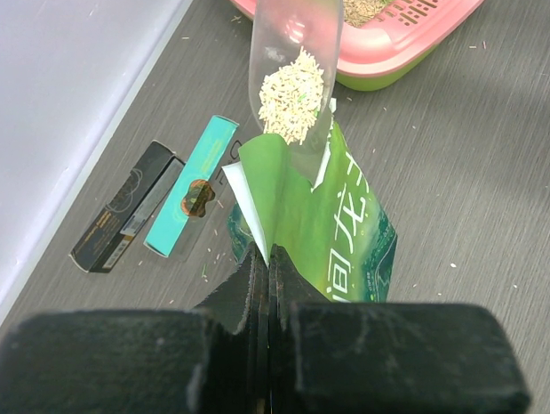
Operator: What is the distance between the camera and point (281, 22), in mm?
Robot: 231
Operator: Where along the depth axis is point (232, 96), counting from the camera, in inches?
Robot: 20.1
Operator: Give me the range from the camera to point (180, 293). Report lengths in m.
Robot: 0.449
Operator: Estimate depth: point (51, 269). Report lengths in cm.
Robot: 50.6
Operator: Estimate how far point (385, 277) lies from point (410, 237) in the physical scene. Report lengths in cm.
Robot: 10.8
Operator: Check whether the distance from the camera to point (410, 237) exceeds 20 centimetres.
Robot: yep
